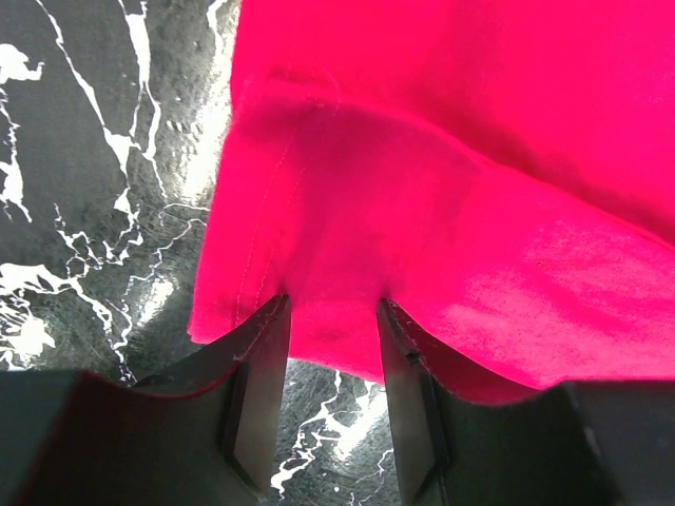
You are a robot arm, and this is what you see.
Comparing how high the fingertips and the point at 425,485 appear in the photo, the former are higher.
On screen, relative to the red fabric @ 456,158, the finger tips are lower.
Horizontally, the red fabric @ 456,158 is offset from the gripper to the right.
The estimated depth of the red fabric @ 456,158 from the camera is 12.2 centimetres.
